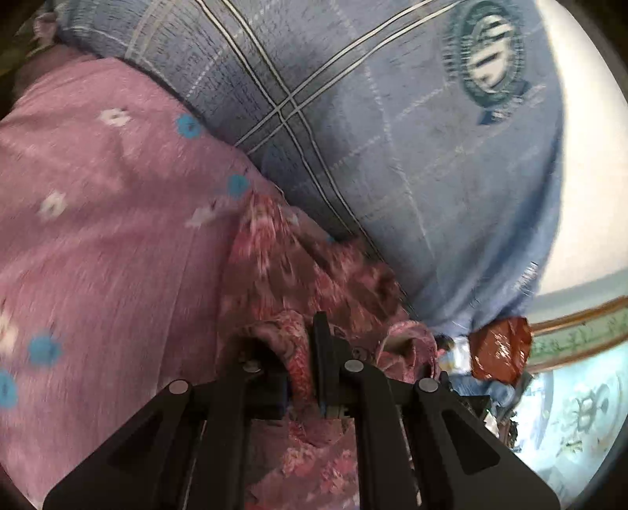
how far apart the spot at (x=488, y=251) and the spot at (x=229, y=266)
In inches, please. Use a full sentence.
Measured point to point, the spot at (x=488, y=251) and the spot at (x=229, y=266) are 15.5 in apart.
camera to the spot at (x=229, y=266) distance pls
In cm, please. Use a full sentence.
From the lens, the spot at (x=229, y=266) is about 15.3 cm away.
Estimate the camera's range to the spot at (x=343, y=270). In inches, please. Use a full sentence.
From the viewpoint of this photo, the spot at (x=343, y=270) is 10.1 in away.
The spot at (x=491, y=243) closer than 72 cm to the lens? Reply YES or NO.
YES
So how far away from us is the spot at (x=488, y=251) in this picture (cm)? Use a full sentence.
Looking through the camera, the spot at (x=488, y=251) is about 32.0 cm away.
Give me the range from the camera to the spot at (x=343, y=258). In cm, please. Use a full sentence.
Relative to the camera, the spot at (x=343, y=258) sits at a depth of 26.5 cm.
